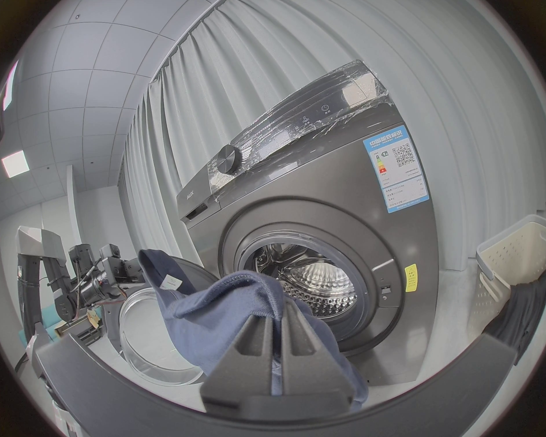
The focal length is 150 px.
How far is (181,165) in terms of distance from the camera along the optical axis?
118.6cm

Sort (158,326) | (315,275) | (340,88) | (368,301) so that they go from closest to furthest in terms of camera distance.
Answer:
(340,88) < (368,301) < (158,326) < (315,275)

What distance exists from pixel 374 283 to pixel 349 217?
136 millimetres

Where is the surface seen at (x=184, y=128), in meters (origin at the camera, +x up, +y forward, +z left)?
(0.791, 1.081, 0.772)

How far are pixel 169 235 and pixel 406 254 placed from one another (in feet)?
5.674

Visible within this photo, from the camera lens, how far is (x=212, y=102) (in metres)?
0.873

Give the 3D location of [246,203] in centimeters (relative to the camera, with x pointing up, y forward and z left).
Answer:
(3.2, 30.8, 5.5)

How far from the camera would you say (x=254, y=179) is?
0.281 meters

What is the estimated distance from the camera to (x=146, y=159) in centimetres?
133.4

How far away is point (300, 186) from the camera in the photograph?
0.245 m

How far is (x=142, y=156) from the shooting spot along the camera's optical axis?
4.568 feet

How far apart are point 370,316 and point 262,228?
0.299 m

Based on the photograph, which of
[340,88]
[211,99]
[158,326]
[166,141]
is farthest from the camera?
[166,141]

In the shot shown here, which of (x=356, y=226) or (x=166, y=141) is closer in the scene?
(x=356, y=226)

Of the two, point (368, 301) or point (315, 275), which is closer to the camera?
point (368, 301)

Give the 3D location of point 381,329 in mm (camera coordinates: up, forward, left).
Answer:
(-240, 232, -235)

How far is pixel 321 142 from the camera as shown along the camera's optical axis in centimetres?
20.8

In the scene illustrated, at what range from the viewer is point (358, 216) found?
21.5 centimetres

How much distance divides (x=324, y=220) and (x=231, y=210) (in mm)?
202

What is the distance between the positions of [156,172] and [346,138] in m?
1.689

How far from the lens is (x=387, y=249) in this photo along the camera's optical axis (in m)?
0.204

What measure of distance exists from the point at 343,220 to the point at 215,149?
1039 mm

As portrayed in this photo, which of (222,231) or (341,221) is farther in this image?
(222,231)
